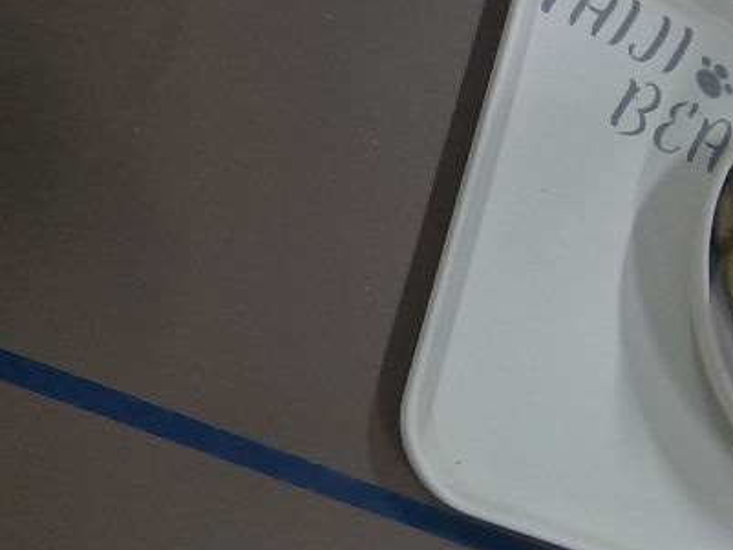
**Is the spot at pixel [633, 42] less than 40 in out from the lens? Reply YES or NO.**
YES.

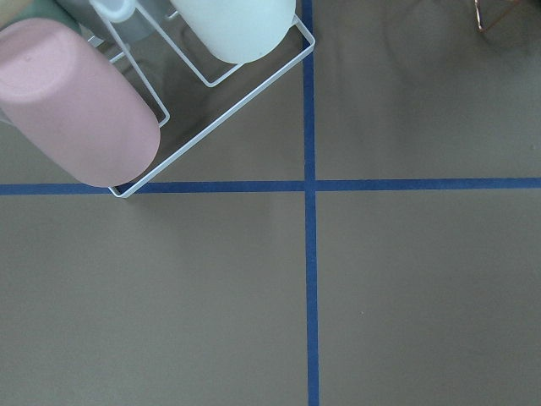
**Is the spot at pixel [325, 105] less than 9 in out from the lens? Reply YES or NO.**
NO.

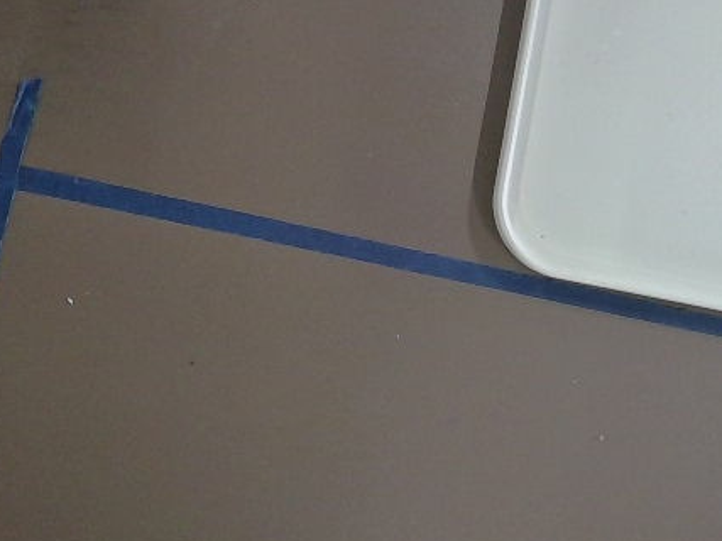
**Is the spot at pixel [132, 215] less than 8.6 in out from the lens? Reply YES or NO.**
NO.

